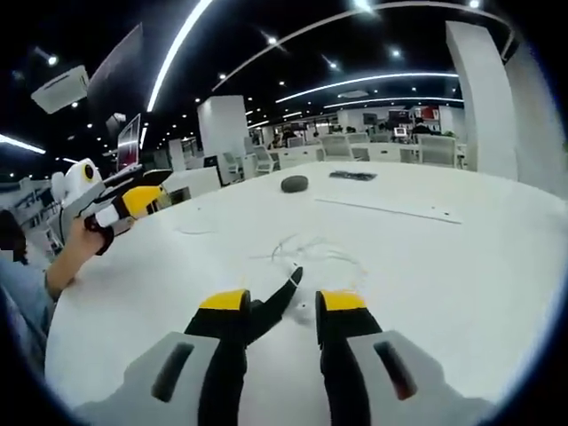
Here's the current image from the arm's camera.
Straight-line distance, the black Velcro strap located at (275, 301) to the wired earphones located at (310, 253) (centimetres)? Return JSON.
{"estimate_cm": 8}
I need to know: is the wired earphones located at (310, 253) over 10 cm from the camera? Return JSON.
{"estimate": true}
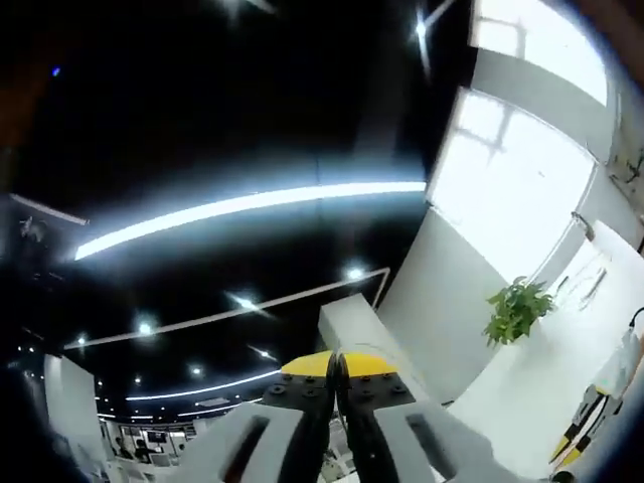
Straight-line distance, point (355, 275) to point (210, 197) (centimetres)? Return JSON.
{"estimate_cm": 205}
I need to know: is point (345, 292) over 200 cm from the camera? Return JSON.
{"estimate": true}
